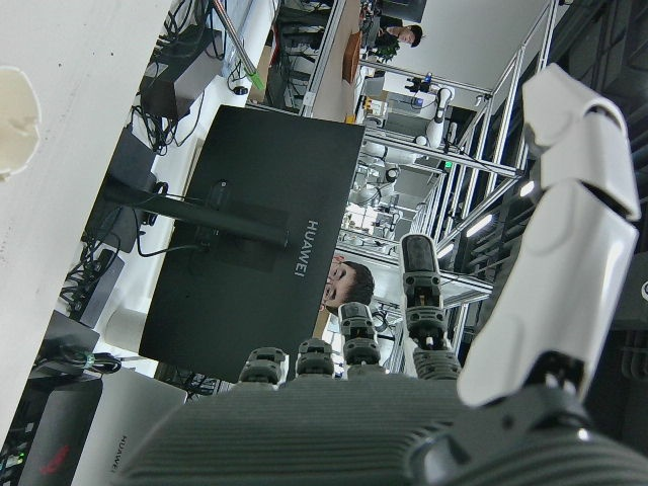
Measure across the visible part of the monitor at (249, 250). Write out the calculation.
True size ≈ 50.9 cm
Edges: (214, 377), (288, 115)
Apparent size = √((288 − 214)² + (377 − 115)²) = 272 px
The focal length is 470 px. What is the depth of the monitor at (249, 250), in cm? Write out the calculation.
Distance = focal length × true size ÷ apparent size = 470 × 50.9 ÷ 272 = 88.0 cm
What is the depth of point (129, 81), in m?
0.675
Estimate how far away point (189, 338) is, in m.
0.843
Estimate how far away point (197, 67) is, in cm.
90.7
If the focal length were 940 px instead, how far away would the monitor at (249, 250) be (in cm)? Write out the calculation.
Distance = focal length × true size ÷ apparent size = 940 × 50.9 ÷ 272 = 175.9 cm
